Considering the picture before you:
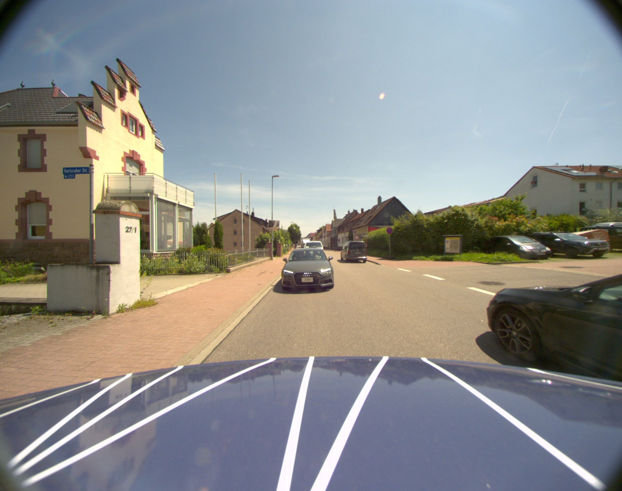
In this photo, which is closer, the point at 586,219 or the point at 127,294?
the point at 127,294

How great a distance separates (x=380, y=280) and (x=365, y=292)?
245 centimetres

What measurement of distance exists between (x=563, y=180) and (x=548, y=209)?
4.52 metres

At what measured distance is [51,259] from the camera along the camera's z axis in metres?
11.7

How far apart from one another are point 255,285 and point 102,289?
495 centimetres

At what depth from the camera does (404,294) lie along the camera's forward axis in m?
7.10

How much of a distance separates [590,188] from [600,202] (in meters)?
2.63

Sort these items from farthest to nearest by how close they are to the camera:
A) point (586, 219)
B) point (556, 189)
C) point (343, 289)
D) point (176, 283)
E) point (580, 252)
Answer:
point (556, 189), point (586, 219), point (580, 252), point (176, 283), point (343, 289)

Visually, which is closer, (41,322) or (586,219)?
(41,322)

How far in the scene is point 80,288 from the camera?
444 centimetres

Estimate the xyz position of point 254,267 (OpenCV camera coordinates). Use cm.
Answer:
(-401, 135, 1517)

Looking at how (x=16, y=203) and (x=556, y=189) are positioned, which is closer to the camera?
(x=16, y=203)

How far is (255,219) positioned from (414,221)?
4302cm

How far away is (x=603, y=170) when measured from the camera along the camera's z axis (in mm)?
32771

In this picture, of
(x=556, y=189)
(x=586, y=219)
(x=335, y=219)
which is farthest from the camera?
(x=335, y=219)

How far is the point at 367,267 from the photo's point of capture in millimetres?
15413

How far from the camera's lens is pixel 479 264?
13733mm

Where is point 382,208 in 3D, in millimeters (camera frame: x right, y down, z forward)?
(11911, -6631, 37253)

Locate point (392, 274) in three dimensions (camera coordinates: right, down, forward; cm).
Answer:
(414, 139, 1122)

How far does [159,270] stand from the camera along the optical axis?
11619mm

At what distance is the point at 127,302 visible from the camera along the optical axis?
495 centimetres

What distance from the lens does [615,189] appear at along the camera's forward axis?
31.7 metres

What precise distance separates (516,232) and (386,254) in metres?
9.99
